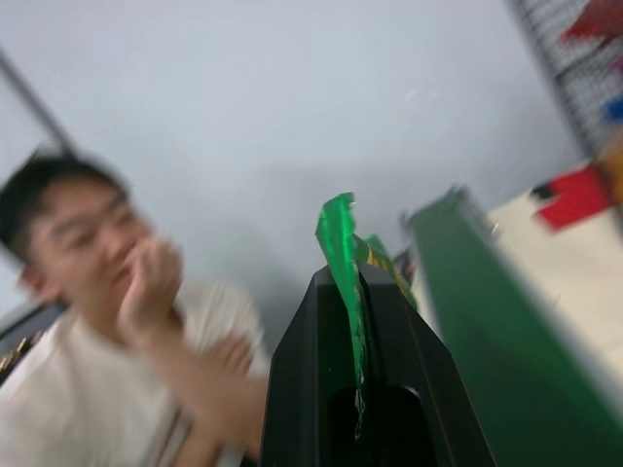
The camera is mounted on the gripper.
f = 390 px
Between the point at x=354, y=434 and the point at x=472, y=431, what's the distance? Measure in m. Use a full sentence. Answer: In the real scene, the point at x=354, y=434 and the point at x=472, y=431 are separated by 0.018m, point to point.
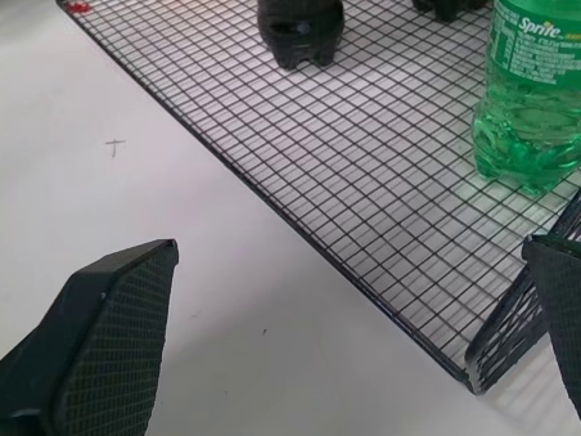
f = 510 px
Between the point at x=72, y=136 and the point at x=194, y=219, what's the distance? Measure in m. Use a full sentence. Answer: In the real scene, the point at x=72, y=136 and the point at x=194, y=219 are separated by 0.129m, point to point.
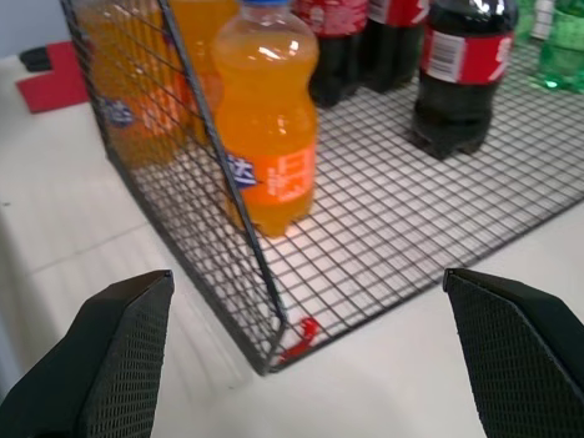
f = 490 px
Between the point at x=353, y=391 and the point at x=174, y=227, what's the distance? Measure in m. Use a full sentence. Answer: In the real scene, the point at x=353, y=391 and the point at x=174, y=227 are separated by 0.166m, point to point.
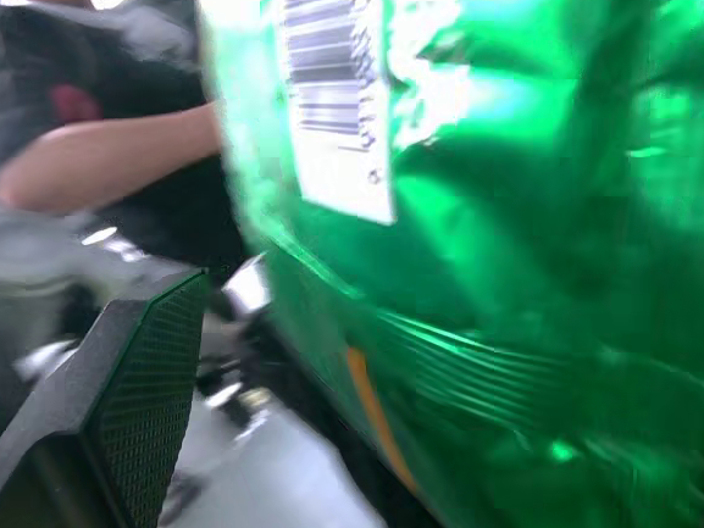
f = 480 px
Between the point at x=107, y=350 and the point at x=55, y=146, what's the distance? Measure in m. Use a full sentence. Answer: In the real scene, the point at x=107, y=350 and the point at x=55, y=146 are separated by 0.449m, point to point.
